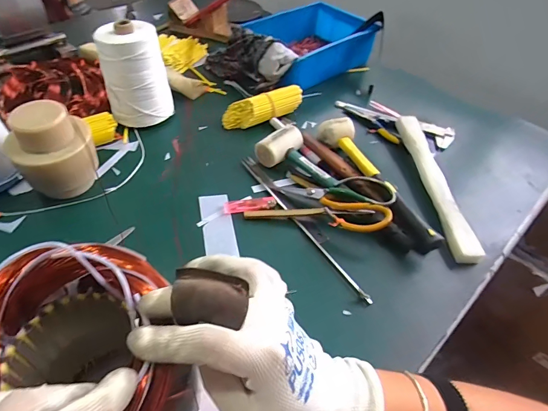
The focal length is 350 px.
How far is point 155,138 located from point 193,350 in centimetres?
52.1

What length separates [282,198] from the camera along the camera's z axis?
0.553 m

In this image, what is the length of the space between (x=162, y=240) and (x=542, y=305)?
974 millimetres

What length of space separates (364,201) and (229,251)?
205mm

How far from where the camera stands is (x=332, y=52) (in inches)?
31.47

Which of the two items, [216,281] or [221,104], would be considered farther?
[221,104]

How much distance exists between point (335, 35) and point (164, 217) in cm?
71.5

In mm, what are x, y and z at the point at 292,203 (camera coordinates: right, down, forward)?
(27, -2, 546)

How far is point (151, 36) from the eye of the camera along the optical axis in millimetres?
583

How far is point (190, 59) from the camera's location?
2.785ft

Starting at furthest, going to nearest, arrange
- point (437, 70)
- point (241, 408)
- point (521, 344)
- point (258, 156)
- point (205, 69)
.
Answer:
point (437, 70) → point (521, 344) → point (205, 69) → point (258, 156) → point (241, 408)

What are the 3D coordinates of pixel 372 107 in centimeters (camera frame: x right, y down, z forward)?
(20.7, -20.8, 76.5)

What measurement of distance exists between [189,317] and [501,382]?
1.274 metres

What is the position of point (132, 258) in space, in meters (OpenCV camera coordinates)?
(-0.105, 0.039, 0.252)

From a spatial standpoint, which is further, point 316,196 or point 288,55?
point 288,55

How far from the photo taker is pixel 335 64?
0.828 meters

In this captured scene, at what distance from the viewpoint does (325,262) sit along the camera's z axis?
0.483 meters

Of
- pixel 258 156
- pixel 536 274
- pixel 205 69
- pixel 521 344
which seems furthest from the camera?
pixel 521 344

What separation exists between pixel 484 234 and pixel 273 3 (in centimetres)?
163.2

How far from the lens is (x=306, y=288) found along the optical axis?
456mm

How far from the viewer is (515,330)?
103.1 cm

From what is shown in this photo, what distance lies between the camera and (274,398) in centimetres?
20.6

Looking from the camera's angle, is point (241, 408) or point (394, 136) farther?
point (394, 136)
